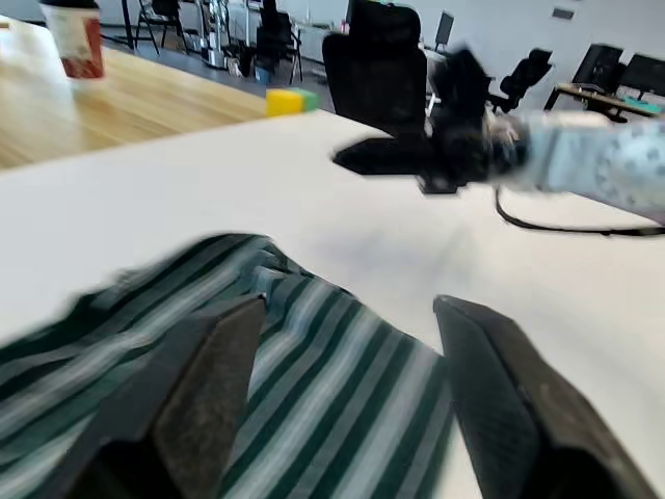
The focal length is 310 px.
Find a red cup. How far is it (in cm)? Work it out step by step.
Position in the image: (76, 35)
Opposite edges: (54, 41), (101, 37)
Size in the image = √((101 - 54)² + (41 - 37)²) = 47 px
Physical size ≈ 7.1 cm
Depth = focal length × physical size / size in the image = 310 × 7.1 / 47 = 46.8 cm
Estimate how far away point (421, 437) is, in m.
0.17
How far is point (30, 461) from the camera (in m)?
0.13
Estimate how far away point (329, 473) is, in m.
0.15
